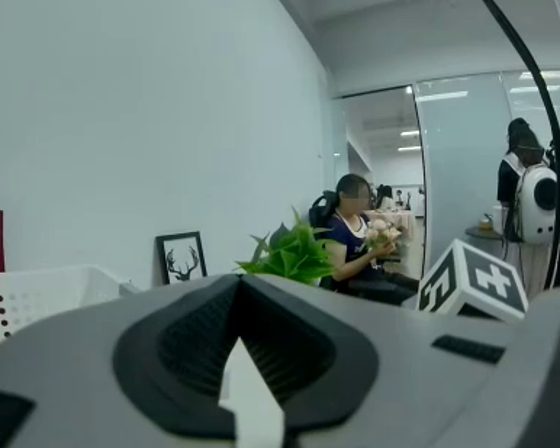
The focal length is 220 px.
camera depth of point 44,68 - 19.9 centimetres
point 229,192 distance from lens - 79.1 centimetres
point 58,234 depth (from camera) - 31.0 centimetres
